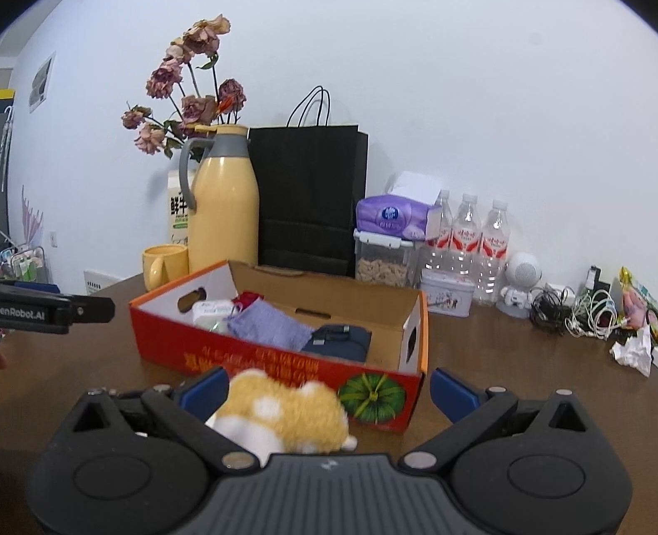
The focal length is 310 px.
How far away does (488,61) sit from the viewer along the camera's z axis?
0.506 metres

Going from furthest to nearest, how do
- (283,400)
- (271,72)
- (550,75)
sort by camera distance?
(271,72)
(550,75)
(283,400)

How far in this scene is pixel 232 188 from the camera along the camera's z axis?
50.7cm

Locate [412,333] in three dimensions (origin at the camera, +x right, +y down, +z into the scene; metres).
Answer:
(0.102, 0.079, 0.361)

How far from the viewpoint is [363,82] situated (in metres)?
0.607

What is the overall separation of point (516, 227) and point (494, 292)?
0.150 meters

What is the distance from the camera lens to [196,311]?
0.368 metres

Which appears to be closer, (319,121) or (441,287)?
(441,287)

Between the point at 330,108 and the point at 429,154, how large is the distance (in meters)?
0.244

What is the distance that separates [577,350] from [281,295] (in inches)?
21.37

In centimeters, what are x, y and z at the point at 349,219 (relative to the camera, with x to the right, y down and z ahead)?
(3.8, -9.1, 57.6)

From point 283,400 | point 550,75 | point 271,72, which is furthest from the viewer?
point 271,72

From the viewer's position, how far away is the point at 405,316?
0.448 m

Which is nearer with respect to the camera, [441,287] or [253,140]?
[441,287]

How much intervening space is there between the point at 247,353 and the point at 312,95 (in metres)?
0.617

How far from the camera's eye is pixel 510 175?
56.0 centimetres

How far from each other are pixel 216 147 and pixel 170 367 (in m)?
0.377

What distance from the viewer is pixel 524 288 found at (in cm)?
55.3

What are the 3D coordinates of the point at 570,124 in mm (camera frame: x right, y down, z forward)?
(533, -338, 479)

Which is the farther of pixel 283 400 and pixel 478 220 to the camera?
pixel 478 220

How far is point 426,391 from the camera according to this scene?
0.312 m

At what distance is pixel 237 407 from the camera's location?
0.189 m

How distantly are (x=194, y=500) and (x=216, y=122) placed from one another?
674 mm
